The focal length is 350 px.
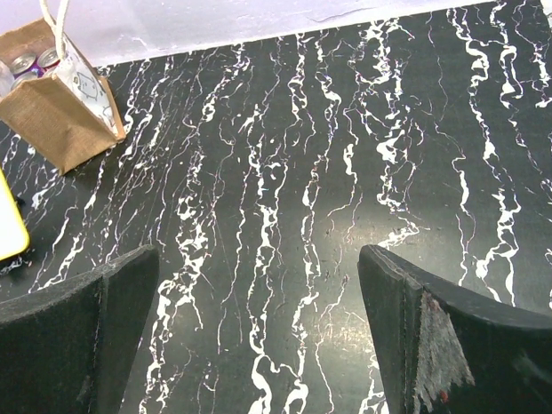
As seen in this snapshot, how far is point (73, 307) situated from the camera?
8.6cm

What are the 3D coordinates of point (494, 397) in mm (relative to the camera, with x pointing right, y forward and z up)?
(41, 64, -36)

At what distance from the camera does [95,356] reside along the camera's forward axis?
9.6 cm

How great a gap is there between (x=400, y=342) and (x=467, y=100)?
0.487 m

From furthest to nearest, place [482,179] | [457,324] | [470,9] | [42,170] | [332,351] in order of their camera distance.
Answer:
[42,170], [470,9], [482,179], [332,351], [457,324]

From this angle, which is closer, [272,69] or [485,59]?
[485,59]

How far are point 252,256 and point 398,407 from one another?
1.183 feet

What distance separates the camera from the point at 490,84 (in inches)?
19.29

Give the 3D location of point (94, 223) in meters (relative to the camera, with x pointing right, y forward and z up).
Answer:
(-0.292, 0.562, -0.027)

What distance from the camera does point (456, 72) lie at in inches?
20.32

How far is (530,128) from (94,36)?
82.9 cm

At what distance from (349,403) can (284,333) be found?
9.8cm

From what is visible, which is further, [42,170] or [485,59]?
[42,170]

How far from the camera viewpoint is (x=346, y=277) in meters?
0.413

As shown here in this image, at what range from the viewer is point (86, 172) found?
0.626 m

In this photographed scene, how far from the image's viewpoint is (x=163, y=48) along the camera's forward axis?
0.746 metres

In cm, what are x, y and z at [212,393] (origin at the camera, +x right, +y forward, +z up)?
(-7.2, 38.9, -21.0)

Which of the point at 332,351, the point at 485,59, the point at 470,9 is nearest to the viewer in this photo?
the point at 332,351

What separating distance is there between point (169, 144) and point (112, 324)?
536 mm

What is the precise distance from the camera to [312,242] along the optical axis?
44.7 centimetres

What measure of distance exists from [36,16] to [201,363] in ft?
2.603

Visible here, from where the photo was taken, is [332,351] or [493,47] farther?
[493,47]

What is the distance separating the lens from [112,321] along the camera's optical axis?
0.107 m
